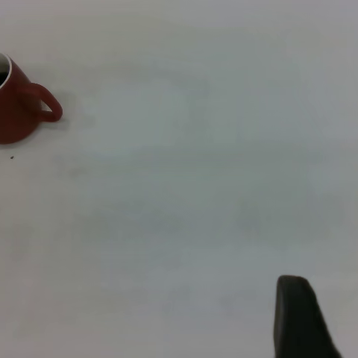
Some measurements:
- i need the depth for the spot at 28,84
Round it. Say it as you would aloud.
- Fifty-five centimetres
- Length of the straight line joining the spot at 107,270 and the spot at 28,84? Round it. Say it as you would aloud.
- Twenty-four centimetres
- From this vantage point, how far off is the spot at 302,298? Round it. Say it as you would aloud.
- Eleven centimetres
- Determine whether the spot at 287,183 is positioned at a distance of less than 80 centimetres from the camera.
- Yes
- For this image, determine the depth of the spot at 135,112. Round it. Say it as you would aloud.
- Sixty centimetres
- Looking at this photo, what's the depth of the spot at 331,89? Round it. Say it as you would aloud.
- Fifty-nine centimetres
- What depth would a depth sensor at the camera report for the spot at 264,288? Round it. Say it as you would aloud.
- Forty-seven centimetres
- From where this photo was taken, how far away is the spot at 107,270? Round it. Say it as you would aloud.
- Fifty centimetres
